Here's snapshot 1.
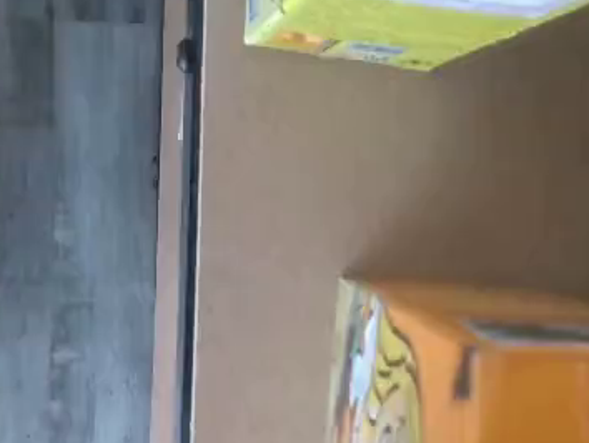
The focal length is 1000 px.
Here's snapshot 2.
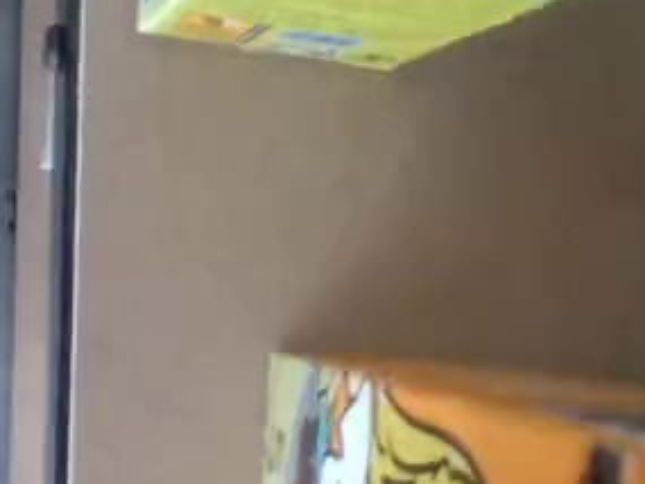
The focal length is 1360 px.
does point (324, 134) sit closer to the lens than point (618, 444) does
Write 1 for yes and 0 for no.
0

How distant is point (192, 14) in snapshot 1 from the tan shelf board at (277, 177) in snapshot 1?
51 millimetres

